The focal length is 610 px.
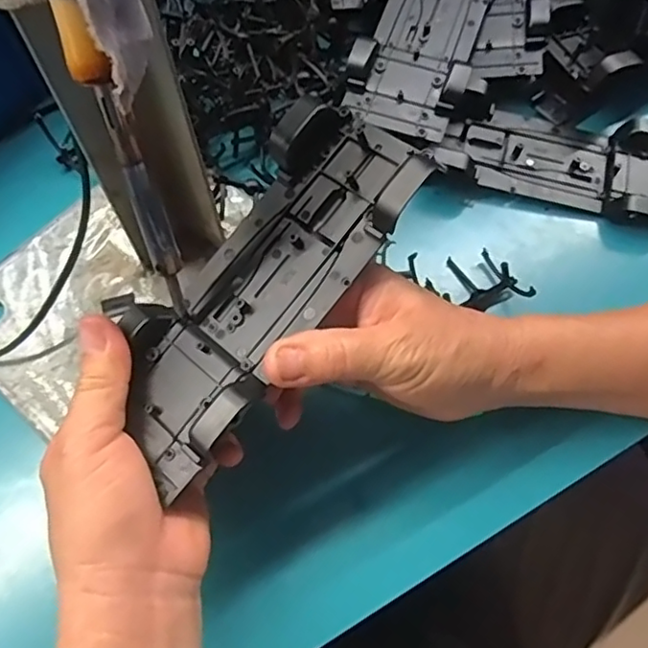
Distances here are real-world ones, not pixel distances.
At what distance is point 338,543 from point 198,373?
0.120 meters

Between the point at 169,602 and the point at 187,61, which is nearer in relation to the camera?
the point at 169,602

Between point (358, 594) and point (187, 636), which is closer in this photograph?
point (187, 636)

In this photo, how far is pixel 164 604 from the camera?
24.3cm

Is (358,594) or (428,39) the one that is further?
(428,39)

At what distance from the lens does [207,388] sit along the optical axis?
0.271 metres

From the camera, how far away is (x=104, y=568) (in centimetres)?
23.4

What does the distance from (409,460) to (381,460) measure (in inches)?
0.62

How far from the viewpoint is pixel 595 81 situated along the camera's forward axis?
41.9 cm

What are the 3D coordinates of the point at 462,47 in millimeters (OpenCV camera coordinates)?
(97, -194, 431)

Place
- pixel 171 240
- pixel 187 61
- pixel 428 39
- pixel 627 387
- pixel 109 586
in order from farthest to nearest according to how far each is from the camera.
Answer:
pixel 428 39, pixel 187 61, pixel 627 387, pixel 171 240, pixel 109 586

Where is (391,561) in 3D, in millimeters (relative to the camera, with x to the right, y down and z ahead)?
(34, 121, 314)

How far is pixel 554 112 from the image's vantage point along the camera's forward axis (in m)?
0.438

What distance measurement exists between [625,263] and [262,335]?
268mm

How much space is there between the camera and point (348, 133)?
0.990 ft

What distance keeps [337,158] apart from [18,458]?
23.9cm

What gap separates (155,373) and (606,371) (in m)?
0.216

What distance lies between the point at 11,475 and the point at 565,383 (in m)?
0.296

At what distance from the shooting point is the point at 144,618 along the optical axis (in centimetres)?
23.6

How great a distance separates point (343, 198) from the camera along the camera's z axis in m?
0.296

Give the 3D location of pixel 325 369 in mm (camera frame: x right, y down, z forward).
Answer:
(1, 19, 262)

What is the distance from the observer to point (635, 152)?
0.422 meters

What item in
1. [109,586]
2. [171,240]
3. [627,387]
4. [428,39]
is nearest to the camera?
[109,586]
